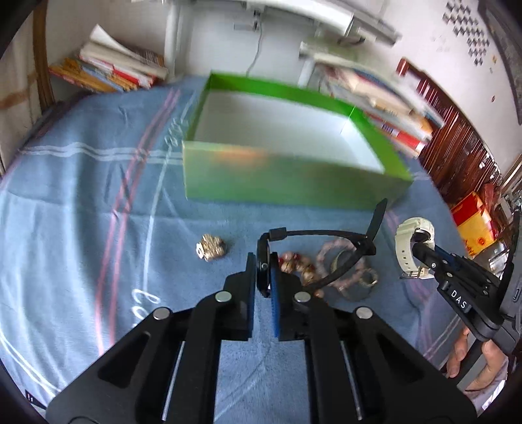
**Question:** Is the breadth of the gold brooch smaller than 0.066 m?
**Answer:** yes

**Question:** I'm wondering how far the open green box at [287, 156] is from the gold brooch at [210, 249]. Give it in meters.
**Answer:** 0.10 m

